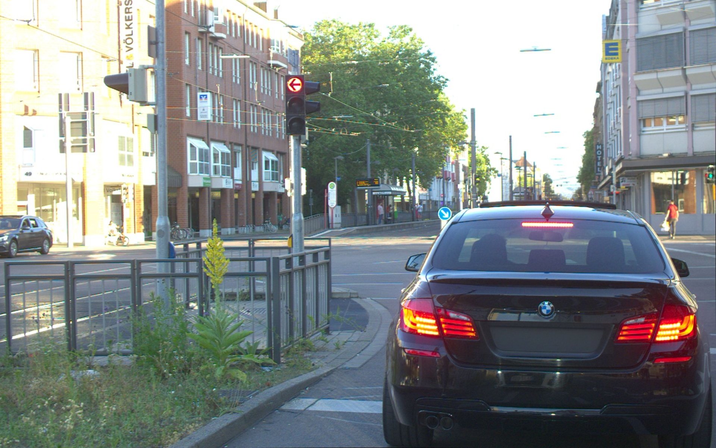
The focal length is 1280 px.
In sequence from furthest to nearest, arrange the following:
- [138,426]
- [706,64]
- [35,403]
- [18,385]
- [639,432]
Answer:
[706,64] > [18,385] > [35,403] > [138,426] > [639,432]

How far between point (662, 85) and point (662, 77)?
1.53 ft

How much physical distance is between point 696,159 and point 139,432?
55.1 metres

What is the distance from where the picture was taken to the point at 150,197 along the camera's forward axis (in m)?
72.4

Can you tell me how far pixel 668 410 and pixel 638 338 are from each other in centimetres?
39

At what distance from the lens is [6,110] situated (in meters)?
62.8

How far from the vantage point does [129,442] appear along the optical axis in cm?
771

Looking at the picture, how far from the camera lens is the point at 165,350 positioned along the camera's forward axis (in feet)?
34.1

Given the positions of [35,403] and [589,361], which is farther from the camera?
[35,403]

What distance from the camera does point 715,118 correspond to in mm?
59716

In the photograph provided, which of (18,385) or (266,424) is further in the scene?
(18,385)

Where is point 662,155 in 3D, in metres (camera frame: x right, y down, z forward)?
(14.99, -3.10, 62.47)

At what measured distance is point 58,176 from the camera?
63563mm

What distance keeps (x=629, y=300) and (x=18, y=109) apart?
59.5m

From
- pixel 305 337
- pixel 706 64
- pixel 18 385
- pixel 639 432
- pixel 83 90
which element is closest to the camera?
pixel 639 432

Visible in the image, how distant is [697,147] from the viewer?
60.7 m

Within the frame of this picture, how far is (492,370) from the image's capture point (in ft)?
21.6

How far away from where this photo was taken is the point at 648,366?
6548 millimetres

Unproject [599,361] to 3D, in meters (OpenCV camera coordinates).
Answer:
(1.25, 0.72, 6.53)

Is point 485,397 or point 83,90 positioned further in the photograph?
point 83,90

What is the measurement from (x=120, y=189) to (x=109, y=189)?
26.5ft

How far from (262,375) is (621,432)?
505 cm

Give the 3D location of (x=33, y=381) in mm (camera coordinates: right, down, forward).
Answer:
(-2689, 1342, 10647)
